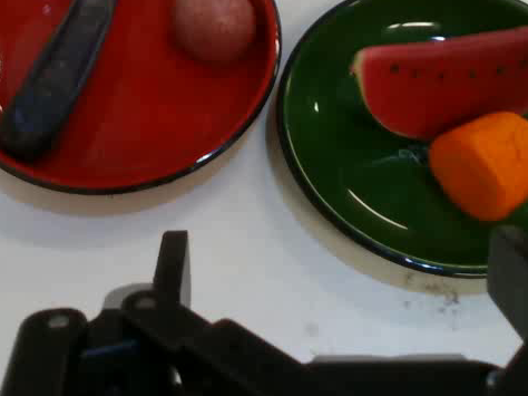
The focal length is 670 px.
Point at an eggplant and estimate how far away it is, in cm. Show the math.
Pixel: (60, 65)
Endpoints: (49, 39), (94, 64)
Size in the image = √((94 − 49)² + (64 − 39)²) = 51 px
Real size ≈ 3.6 cm
Depth = focal length × real size ÷ size in the image = 670 × 3.6 ÷ 51 = 47.3 cm
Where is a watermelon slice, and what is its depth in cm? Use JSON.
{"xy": [462, 81], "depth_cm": 41.7}
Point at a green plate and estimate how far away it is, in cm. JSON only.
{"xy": [345, 176], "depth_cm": 45.3}
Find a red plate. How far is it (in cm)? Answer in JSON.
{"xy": [135, 144], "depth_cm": 48.0}
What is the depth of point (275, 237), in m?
0.445
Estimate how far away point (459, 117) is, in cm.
43.7
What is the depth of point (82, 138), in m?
0.483
